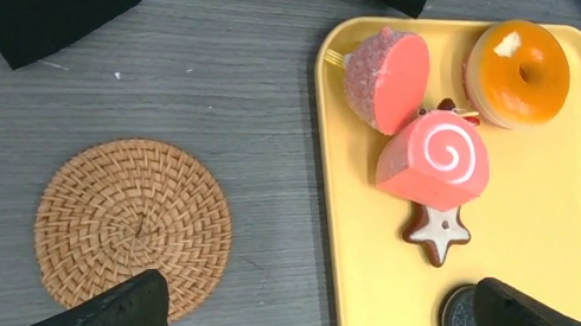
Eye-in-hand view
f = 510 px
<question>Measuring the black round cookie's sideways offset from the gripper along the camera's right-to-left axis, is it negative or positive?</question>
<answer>negative</answer>
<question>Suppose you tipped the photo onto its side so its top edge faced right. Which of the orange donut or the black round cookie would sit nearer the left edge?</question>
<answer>the black round cookie</answer>
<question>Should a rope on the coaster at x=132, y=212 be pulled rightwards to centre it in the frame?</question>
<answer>yes</answer>
